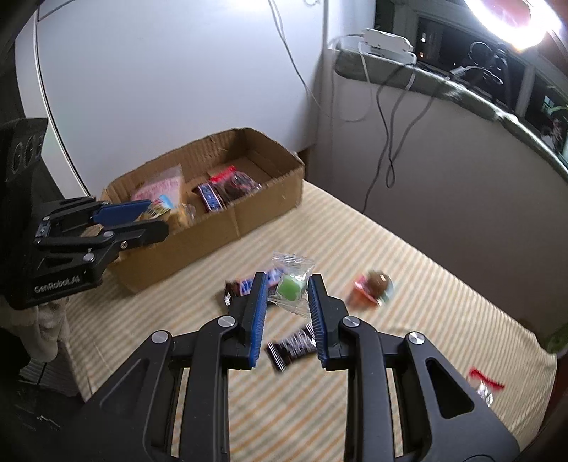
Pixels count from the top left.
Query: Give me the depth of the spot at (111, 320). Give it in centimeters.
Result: 17.6 centimeters.
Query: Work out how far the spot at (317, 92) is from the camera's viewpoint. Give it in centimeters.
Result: 53.8 centimeters.
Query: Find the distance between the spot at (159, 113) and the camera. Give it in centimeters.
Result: 29.2 centimeters.
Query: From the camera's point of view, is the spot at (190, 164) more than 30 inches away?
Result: No.
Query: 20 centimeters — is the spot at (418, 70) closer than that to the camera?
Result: No.
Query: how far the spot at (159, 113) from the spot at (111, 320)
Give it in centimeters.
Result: 32.3 centimeters.
